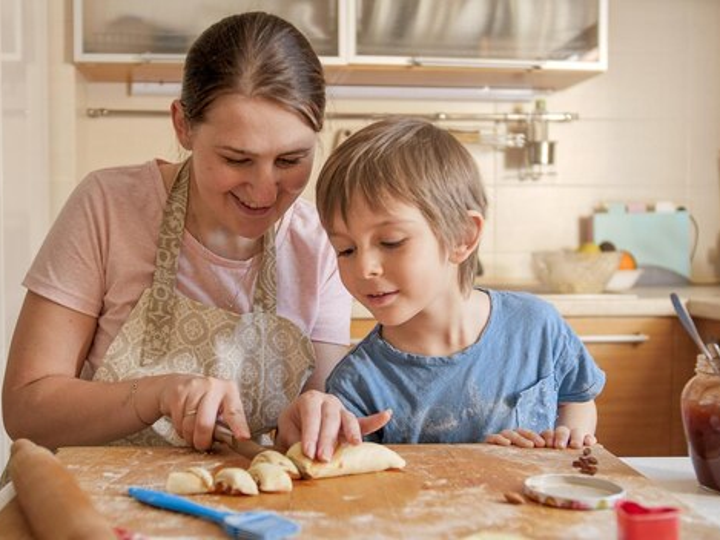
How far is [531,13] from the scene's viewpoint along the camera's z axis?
286cm

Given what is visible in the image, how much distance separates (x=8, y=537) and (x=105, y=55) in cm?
214

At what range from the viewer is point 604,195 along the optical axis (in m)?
3.19

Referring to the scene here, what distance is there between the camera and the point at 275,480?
93 cm

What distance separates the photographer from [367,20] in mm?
2791

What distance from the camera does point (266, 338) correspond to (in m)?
1.47

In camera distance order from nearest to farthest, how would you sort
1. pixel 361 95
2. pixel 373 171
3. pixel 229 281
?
pixel 373 171 < pixel 229 281 < pixel 361 95

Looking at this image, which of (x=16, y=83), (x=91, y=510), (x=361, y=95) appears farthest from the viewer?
(x=361, y=95)

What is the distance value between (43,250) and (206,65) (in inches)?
14.2

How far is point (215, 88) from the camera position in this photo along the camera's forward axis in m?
1.32

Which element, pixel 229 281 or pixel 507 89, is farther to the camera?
pixel 507 89

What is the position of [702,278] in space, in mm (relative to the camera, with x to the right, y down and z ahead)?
(1094, 27, 3225)

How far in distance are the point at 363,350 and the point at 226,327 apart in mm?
223

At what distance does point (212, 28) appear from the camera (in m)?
1.40

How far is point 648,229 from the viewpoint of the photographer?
3.15 meters

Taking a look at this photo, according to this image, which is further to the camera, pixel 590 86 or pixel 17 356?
pixel 590 86

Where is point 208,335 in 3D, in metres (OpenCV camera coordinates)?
(-0.22, 0.09, 1.43)

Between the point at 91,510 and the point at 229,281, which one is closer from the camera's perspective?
the point at 91,510

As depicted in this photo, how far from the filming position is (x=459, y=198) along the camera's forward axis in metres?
1.31

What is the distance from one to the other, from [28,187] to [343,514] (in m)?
1.86

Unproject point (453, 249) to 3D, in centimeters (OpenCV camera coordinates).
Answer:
(12, -3, 131)

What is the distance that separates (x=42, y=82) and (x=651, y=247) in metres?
1.90

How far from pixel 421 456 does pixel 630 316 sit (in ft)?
5.46
